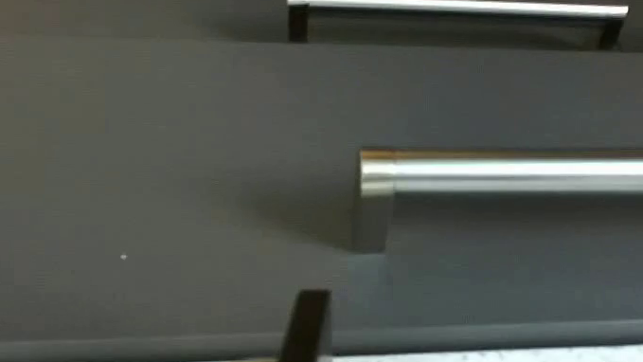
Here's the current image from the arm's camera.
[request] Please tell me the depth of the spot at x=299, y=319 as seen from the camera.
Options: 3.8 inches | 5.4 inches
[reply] 5.4 inches
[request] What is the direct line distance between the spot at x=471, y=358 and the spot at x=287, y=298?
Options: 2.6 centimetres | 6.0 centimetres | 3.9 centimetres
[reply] 6.0 centimetres
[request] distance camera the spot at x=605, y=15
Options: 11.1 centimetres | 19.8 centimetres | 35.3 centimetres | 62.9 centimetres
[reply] 35.3 centimetres
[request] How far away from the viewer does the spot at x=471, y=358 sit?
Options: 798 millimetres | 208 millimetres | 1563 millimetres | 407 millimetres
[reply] 208 millimetres
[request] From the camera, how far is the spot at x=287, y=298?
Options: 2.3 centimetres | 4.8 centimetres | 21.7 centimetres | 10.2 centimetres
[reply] 21.7 centimetres
